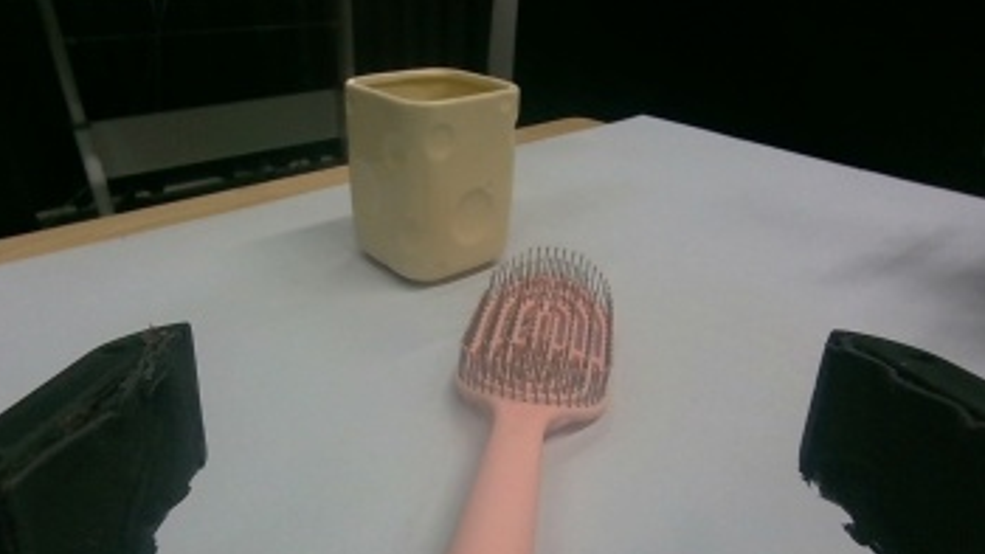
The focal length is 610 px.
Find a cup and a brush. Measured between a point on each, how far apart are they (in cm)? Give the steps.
Cup: pixel (429, 116), depth: about 31.6 cm
Brush: pixel (533, 369), depth: about 28.0 cm
Difference in the image plane: about 13.7 cm
Depth difference = 31.6 - 28.0 = 3.6 cm
Total distance = sqrt(difference in the image plane^2 + depth difference^2) = sqrt(13.7^2 + 3.6^2) = 14.2 cm
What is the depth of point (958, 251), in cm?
43.3
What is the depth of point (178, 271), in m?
0.387
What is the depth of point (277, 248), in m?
0.417
